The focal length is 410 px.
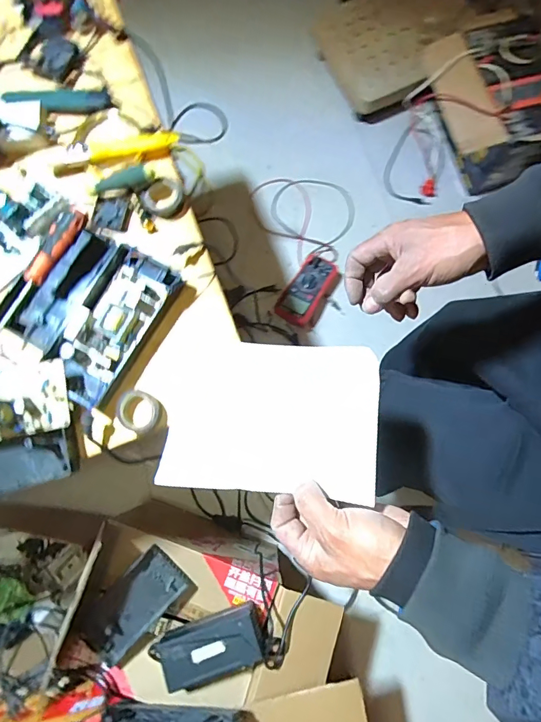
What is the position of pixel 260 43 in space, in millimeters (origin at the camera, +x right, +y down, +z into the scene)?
(-31, -971, 1252)

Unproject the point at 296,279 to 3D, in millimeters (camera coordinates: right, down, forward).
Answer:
(66, -204, 1027)

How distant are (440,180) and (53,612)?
1.40m

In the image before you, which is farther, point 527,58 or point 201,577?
point 527,58

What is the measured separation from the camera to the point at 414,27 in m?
1.11

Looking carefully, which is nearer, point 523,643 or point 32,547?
point 523,643

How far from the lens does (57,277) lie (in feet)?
1.61

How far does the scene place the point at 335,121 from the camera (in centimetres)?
115.7

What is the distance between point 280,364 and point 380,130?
1039mm

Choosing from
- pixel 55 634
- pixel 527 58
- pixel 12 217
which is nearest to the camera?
pixel 12 217

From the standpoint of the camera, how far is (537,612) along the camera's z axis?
263 millimetres

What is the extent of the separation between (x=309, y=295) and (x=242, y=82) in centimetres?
73.2

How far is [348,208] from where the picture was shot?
3.667 feet

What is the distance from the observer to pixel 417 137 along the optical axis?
1123 millimetres

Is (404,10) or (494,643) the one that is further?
(404,10)

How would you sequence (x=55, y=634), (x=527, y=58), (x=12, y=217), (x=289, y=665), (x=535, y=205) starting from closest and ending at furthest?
1. (x=535, y=205)
2. (x=12, y=217)
3. (x=289, y=665)
4. (x=55, y=634)
5. (x=527, y=58)

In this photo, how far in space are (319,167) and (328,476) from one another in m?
1.01

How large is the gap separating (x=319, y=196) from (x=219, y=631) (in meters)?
1.02

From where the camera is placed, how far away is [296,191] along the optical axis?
1.11m

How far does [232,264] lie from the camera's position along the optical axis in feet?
3.62

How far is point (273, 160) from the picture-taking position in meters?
1.17

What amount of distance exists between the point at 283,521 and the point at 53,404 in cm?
27.2

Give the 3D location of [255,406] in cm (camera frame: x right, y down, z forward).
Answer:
(-1.4, 4.2, 37.4)
